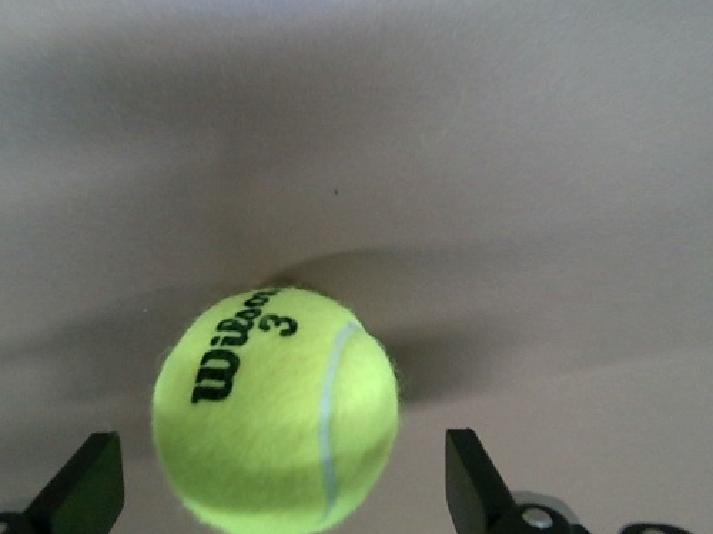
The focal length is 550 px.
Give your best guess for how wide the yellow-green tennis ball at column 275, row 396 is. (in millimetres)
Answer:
66 mm.
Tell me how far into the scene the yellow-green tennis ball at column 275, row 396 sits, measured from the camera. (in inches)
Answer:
5.3 in.
